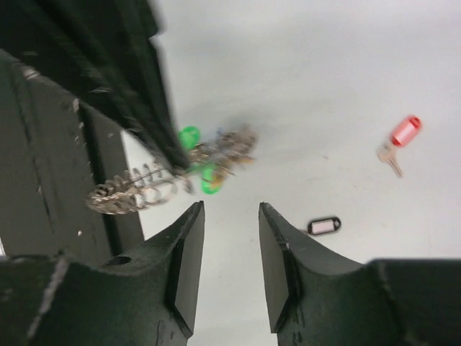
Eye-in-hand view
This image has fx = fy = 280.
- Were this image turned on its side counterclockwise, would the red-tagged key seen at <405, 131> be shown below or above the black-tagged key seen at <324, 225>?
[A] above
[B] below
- [A]
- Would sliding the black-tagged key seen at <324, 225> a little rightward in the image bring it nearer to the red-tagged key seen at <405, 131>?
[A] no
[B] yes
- [B]
